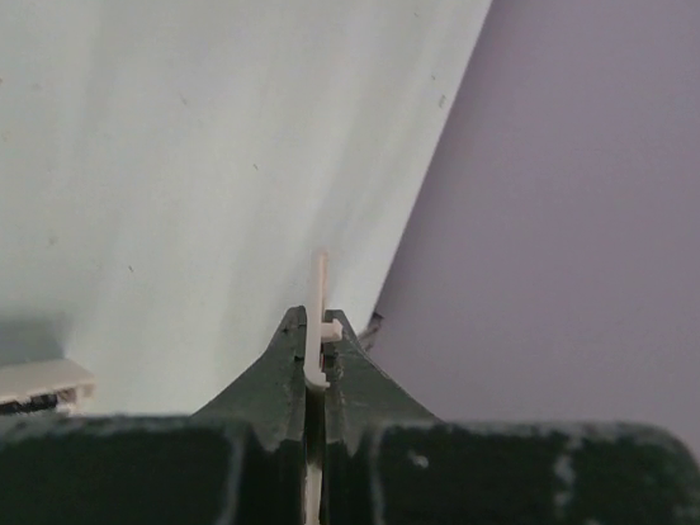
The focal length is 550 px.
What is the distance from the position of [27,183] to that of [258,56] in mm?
141

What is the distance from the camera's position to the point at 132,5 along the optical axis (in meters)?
0.20

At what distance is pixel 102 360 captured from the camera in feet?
0.88

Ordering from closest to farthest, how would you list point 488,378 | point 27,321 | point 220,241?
point 27,321
point 220,241
point 488,378

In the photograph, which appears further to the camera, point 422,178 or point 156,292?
point 422,178

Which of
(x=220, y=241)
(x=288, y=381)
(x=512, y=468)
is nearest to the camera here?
(x=512, y=468)

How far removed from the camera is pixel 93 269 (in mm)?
236

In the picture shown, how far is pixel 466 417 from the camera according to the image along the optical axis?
79.4 centimetres

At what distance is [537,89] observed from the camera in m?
0.71

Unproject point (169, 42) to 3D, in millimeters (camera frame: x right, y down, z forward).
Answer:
(-75, -92, 221)

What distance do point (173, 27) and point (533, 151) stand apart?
0.59 m

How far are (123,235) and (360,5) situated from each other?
0.23 meters

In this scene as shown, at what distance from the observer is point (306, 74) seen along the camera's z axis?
0.33m

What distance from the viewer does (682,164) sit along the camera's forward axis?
2.179ft

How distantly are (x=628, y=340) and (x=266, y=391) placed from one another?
724 millimetres

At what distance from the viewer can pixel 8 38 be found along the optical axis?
160 mm

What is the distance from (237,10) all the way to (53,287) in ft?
0.49

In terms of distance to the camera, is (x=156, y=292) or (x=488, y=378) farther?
(x=488, y=378)

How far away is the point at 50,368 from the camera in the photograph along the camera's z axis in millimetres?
226

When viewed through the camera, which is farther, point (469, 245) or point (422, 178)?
point (469, 245)

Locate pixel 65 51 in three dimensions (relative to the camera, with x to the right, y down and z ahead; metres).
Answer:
(-0.098, -0.072, 0.179)

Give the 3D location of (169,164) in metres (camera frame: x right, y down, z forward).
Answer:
(-0.086, -0.046, 0.252)

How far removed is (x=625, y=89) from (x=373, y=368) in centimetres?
70.3
